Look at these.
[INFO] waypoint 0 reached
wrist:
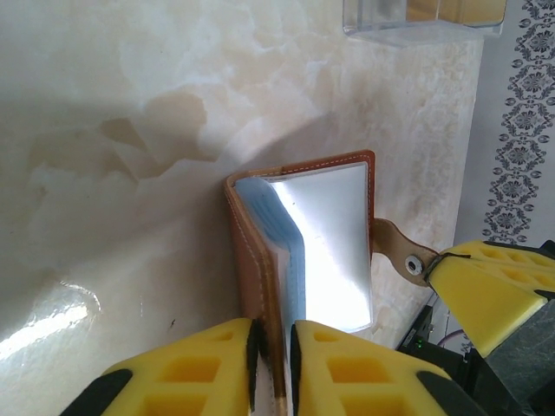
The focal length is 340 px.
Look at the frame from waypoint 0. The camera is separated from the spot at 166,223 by 12.3 centimetres.
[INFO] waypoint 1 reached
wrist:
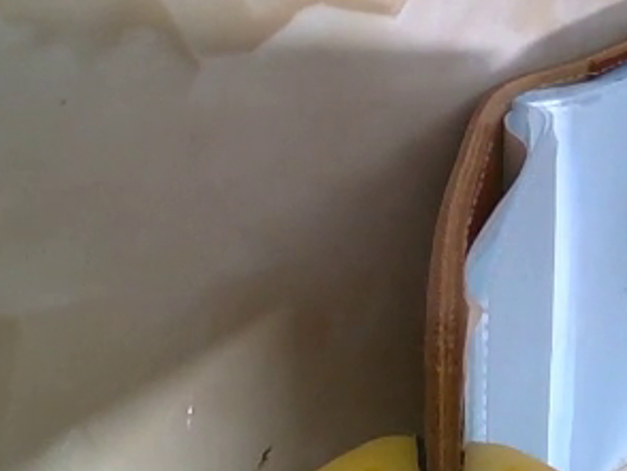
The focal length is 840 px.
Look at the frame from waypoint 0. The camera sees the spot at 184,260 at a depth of 13.2 centimetres.
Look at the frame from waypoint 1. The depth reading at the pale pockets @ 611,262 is 15.4 centimetres.
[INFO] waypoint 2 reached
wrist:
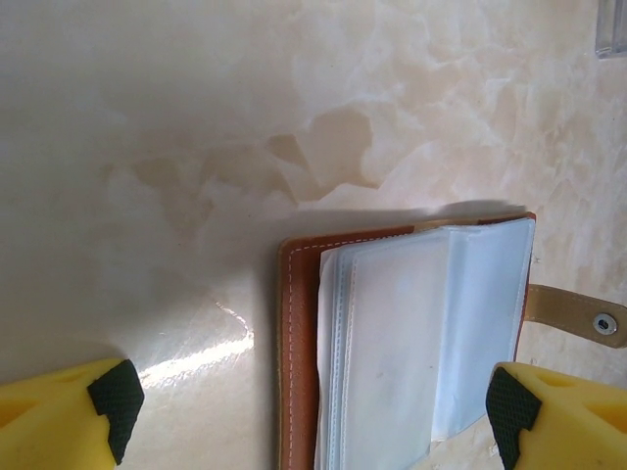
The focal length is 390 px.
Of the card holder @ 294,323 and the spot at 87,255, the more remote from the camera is the card holder @ 294,323.
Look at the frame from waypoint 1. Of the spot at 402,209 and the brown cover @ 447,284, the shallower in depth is the brown cover @ 447,284.
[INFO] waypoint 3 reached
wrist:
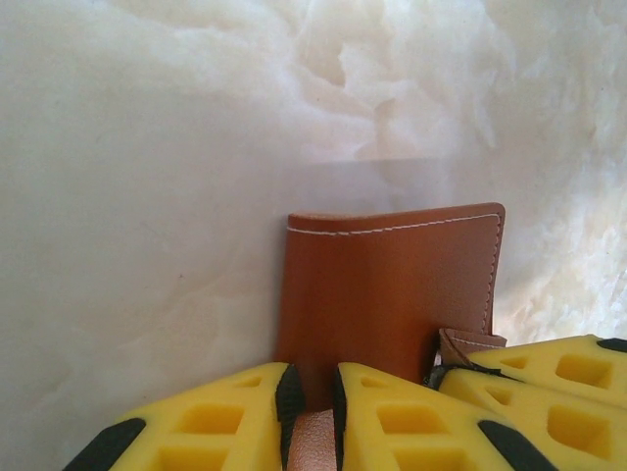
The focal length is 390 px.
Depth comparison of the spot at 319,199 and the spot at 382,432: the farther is the spot at 319,199.
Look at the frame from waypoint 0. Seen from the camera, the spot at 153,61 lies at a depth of 10.8 centimetres.
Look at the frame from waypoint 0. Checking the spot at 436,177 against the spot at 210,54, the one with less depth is the spot at 210,54.
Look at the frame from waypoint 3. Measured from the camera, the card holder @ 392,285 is 9.8 centimetres away.
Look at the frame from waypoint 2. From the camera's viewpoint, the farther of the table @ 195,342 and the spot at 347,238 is the spot at 347,238.
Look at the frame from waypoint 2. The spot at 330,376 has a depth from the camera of 12.1 centimetres.
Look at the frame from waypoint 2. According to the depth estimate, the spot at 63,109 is 7.8 centimetres from the camera.
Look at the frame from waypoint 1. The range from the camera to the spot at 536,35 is 14.4 centimetres.
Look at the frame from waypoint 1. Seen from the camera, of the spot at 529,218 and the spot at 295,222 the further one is the spot at 529,218.
